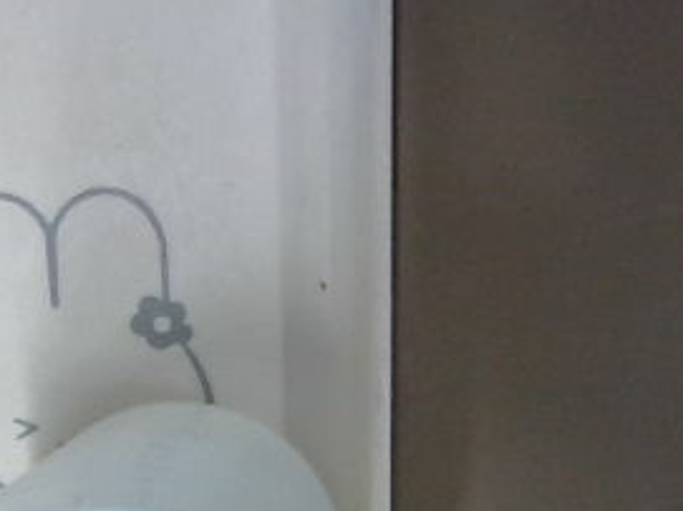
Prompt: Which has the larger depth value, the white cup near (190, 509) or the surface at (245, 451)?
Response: The surface at (245, 451) is the farther one.

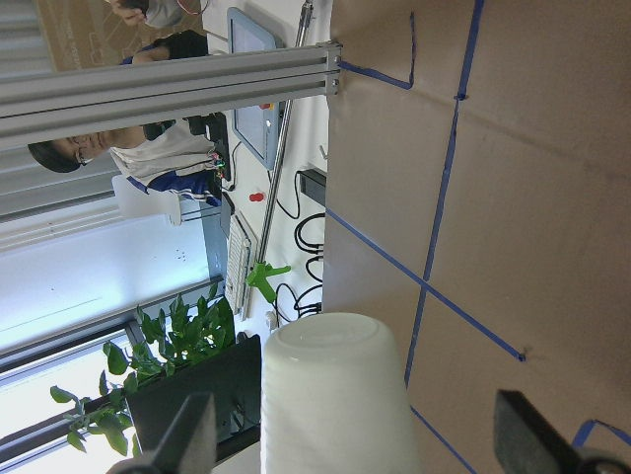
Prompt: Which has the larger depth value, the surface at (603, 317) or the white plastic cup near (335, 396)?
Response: The surface at (603, 317) is the farther one.

